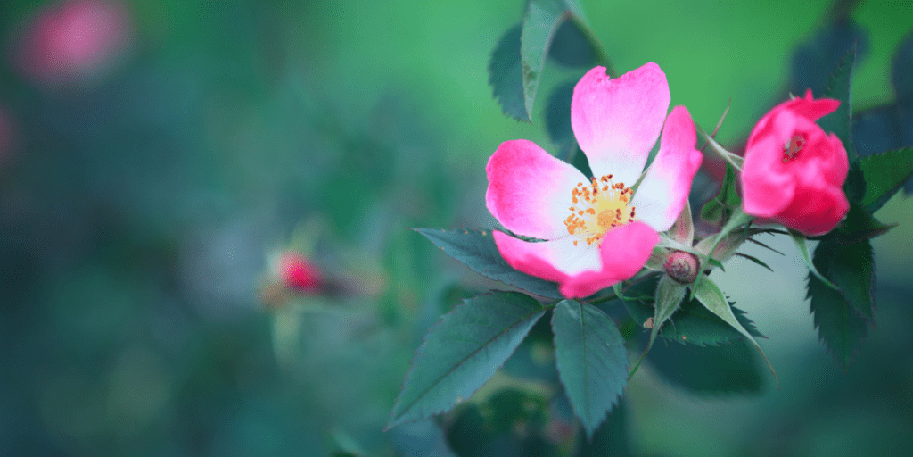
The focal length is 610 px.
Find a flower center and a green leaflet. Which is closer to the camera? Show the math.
Flower center: at (598, 210), depth ≈ 13.0 cm
Green leaflet: at (463, 353), depth ≈ 11.0 cm
Comparison: 11.0 < 13.0
Closer: green leaflet
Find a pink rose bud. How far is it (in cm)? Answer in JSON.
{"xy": [796, 168], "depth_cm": 9.3}
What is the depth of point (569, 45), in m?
0.157
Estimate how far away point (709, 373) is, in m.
0.156
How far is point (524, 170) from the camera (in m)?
0.124
